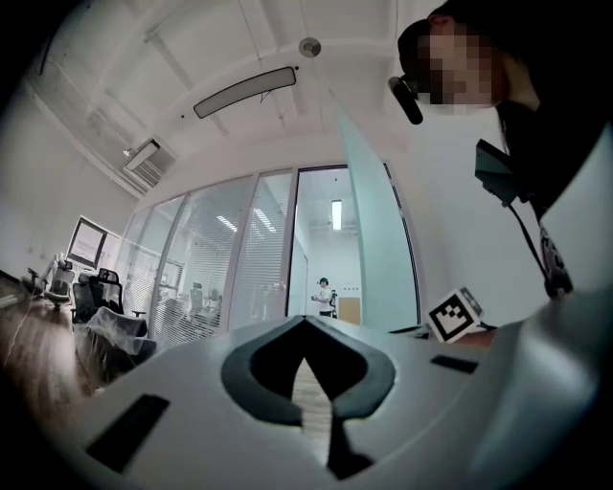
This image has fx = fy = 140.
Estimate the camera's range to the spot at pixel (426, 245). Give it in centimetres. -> 86.0 cm.
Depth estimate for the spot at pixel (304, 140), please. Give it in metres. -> 1.531 m.
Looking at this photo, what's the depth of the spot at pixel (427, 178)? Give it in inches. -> 37.6 in.
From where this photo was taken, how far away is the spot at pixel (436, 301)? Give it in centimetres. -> 72.2 cm.
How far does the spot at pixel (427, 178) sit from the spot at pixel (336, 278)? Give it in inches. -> 145.0 in.
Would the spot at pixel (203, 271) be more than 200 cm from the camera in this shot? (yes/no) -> No.
